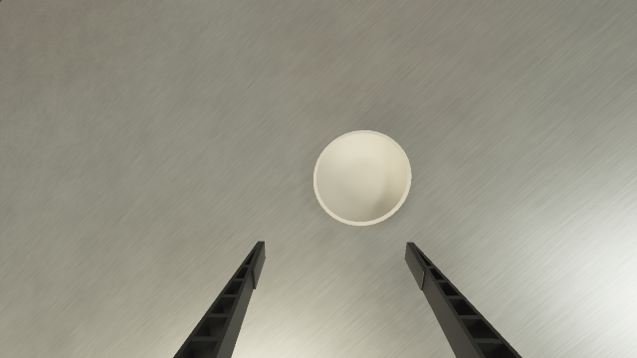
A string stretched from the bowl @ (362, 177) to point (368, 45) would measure 14.4 cm.
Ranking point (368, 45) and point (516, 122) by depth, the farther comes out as point (368, 45).
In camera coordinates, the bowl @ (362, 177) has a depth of 24.5 cm.
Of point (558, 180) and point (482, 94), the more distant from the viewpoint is point (482, 94).
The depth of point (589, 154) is 20.0 cm.
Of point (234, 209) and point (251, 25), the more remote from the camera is point (251, 25).
